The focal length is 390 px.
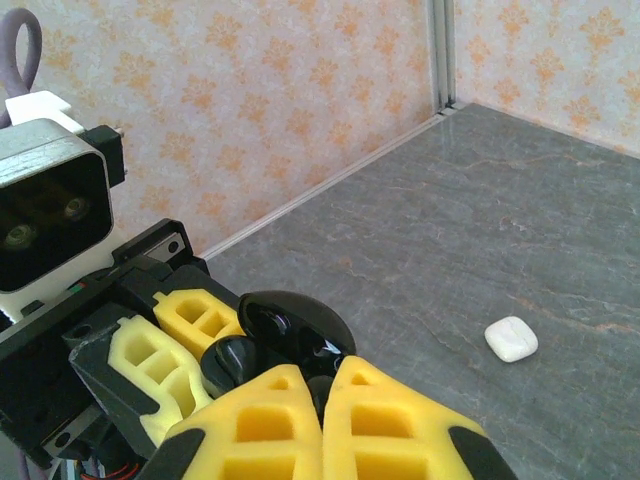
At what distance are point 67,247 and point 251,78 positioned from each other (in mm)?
569

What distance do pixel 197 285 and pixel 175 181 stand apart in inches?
21.50

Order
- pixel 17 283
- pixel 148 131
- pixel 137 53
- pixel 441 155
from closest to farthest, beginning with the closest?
pixel 17 283
pixel 137 53
pixel 148 131
pixel 441 155

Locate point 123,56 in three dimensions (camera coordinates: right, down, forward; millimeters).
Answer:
(-274, -247, 530)

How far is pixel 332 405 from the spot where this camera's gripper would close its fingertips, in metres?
0.02

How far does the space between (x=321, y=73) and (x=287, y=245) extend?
0.32 meters

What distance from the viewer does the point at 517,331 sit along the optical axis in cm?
41.2

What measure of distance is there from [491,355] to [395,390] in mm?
397

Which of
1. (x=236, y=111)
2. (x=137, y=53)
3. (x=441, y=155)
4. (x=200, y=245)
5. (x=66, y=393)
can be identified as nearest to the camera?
(x=66, y=393)

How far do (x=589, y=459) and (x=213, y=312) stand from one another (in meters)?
0.37

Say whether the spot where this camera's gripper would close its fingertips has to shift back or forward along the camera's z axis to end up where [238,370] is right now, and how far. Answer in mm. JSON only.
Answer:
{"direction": "forward", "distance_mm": 28}

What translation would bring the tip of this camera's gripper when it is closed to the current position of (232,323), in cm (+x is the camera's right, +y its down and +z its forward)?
(-3.6, -0.2, 5.7)

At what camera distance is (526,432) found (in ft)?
1.19

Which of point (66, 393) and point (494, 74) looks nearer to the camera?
point (66, 393)

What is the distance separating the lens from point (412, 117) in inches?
33.54

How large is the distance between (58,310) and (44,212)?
4.7cm

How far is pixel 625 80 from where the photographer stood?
544 millimetres

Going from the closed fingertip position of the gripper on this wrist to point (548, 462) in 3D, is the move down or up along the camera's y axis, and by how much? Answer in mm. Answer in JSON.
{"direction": "down", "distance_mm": 165}

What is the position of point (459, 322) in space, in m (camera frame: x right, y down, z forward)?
(0.160, 0.101, 0.460)

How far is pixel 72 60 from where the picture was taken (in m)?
0.50

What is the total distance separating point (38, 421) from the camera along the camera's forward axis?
0.15 metres

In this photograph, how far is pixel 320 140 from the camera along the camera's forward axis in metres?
0.76

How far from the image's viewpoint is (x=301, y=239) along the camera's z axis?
2.076 ft

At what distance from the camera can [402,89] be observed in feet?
2.63

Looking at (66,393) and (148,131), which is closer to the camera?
(66,393)

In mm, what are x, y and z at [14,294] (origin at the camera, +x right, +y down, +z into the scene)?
(-114, 21, 142)

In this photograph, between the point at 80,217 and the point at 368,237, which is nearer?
the point at 80,217
